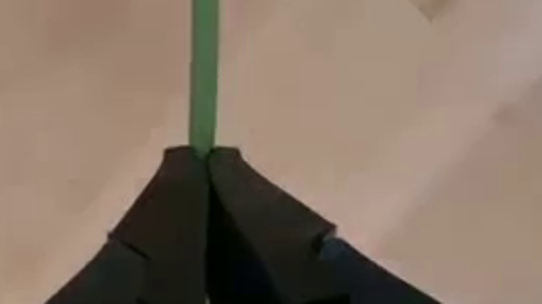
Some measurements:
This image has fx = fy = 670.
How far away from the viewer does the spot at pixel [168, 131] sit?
22.8 centimeters, roughly.
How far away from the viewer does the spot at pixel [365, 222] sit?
26.9 centimeters, roughly.
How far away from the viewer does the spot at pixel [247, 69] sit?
22.6 centimeters, roughly.
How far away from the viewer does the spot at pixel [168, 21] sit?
21.1 centimeters, roughly.
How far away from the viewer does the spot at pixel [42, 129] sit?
21.3 centimeters, roughly.
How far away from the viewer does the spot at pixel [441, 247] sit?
28.5 centimeters, roughly.
